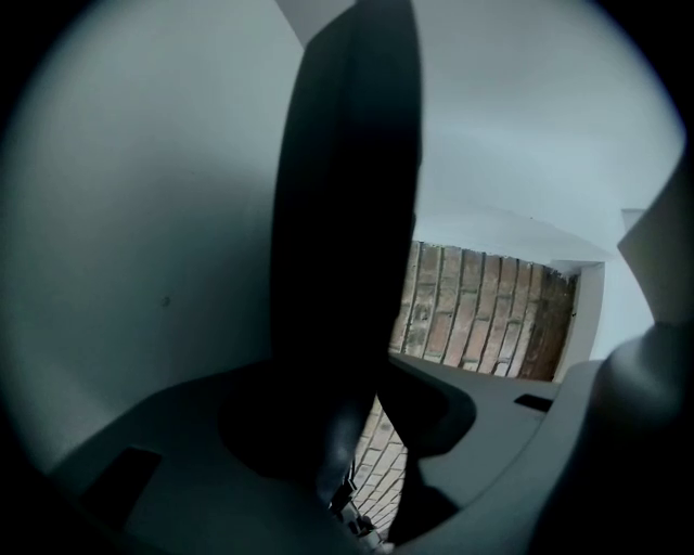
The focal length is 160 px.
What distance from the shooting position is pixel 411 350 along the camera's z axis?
0.422 meters

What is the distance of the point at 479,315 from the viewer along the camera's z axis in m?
0.379

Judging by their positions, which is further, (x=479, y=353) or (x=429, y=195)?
(x=479, y=353)

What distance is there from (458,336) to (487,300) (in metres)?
0.130

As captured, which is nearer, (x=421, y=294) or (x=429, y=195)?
(x=429, y=195)

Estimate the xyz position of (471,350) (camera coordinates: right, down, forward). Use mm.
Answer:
(351, 210, 382)

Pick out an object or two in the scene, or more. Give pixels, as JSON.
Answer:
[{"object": "keyboard", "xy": [347, 218]}]

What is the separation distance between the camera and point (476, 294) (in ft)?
1.257

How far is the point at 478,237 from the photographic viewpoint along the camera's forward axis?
1.039 ft

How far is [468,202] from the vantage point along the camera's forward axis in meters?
0.217

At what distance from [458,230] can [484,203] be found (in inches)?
4.33

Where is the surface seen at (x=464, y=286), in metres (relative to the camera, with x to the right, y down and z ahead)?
(0.317, 0.025, 0.392)

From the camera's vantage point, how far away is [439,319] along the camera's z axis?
0.407m

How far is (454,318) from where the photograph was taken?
1.303ft

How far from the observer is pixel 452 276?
0.400 m

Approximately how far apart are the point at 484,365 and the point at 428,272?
0.337 meters

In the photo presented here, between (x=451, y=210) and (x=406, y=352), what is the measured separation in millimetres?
375
